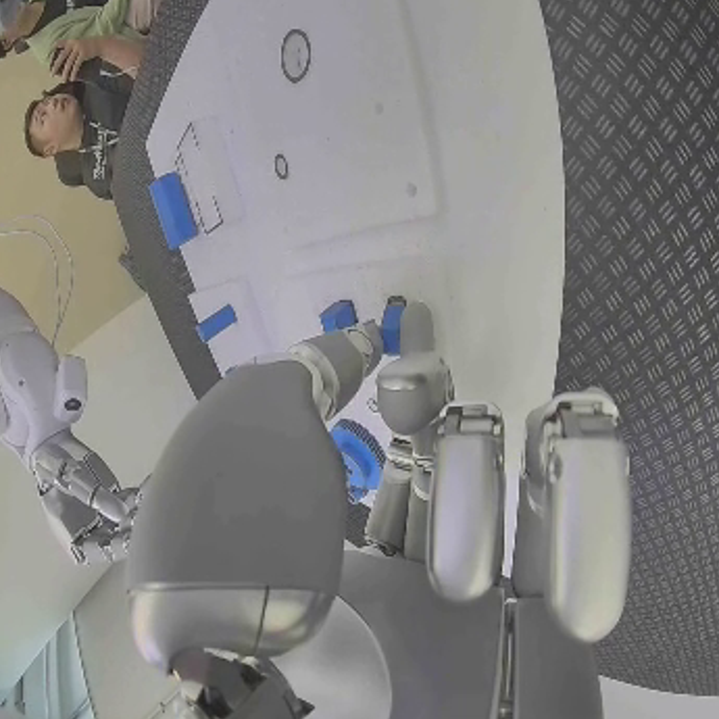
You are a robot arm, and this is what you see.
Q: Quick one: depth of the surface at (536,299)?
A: The surface at (536,299) sits about 10.4 cm away.
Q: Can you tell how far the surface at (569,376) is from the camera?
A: That's 11.2 cm.
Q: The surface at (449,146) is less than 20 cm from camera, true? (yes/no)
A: yes
